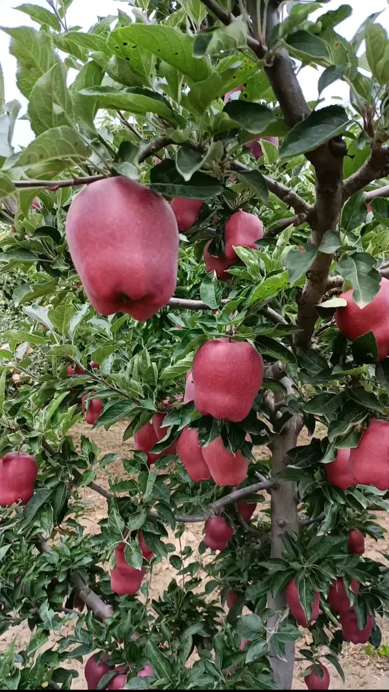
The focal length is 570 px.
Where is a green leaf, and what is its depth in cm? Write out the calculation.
Position in the image: (163, 47)
Opposite edges: (116, 29), (209, 69)
Span in the image = sqrt((209 - 116)^2 + (69 - 29)^2) = 101 px
Actual span ≈ 6.2 cm
Depth = focal length * actual span / span in the image = 570 * 6.2 / 101 = 35.0 cm
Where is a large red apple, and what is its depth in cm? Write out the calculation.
Position in the image: (123, 246)
Opposite edges: (105, 179), (144, 319)
Span in the image = sqrt((144 - 105)^2 + (319 - 179)^2) = 145 px
Actual span ≈ 9.4 cm
Depth = focal length * actual span / span in the image = 570 * 9.4 / 145 = 37.0 cm
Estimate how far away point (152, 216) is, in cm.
37.0
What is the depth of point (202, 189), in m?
0.389
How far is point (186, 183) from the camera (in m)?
0.388
